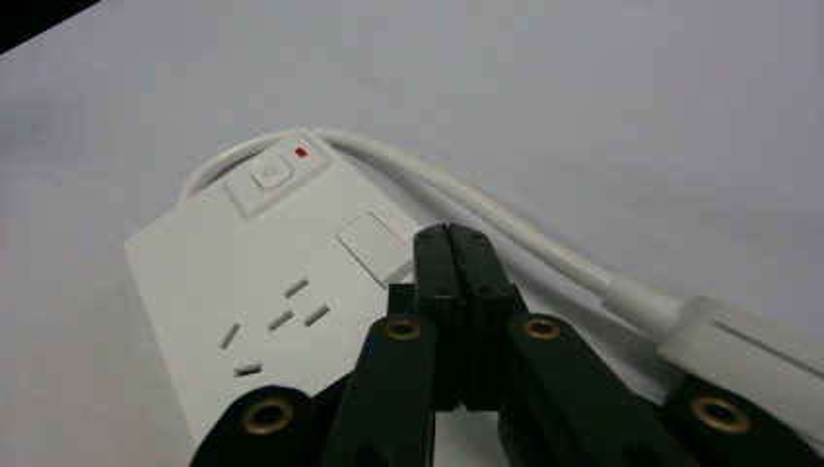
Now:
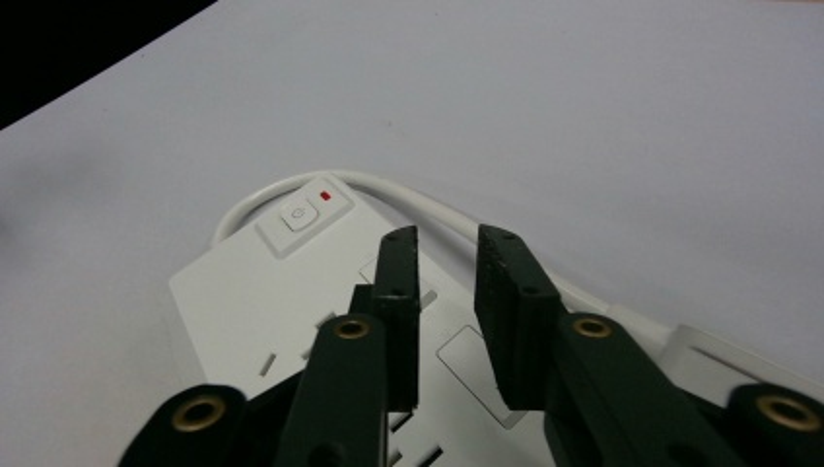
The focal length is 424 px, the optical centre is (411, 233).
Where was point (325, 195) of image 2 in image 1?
[301, 152]
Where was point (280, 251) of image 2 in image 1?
[249, 212]
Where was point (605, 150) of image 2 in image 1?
[608, 112]
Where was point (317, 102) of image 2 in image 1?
[297, 56]
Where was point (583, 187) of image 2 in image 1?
[584, 151]
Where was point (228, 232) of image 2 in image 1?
[193, 191]
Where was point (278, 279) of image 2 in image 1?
[246, 242]
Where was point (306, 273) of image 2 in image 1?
[276, 236]
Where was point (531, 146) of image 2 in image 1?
[528, 107]
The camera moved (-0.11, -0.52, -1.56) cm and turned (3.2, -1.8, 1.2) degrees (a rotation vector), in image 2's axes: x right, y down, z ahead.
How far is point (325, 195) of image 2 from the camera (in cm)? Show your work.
Match in image 1: (301, 152)
Lens distortion: small
Corrected for the turn = (301, 152) rotated by (-3.2, 1.8, -1.2) degrees = (315, 179)
Disparity in y = 179 − 195 = -16 px
Pixels from centre = 179 − 233 = -54 px
Depth = (focal length × move down − pixels from centre × move ahead) / disparity = (424 × (-0.52) − (-54) × (-1.56)) / (-16) = (-220.48 − 84.24) / (-16) = -304.72 / (-16) = 19.0 cm
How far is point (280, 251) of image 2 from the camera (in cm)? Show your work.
Match in image 1: (249, 212)
Lens distortion: small
Corrected for the turn = (249, 212) rotated by (-3.2, 1.8, -1.2) degrees = (264, 239)
Disparity in x = 264 − 280 = -16 px
Pixels from centre = 264 − 411 = -147 px
Depth = (focal length × move right − pixels from centre × move ahead) / disparity = (424 × (-0.11) − (-147) × (-1.56)) / (-16) = (-46.64 − 229.32) / (-16) = -275.96 / (-16) = 17.2 cm
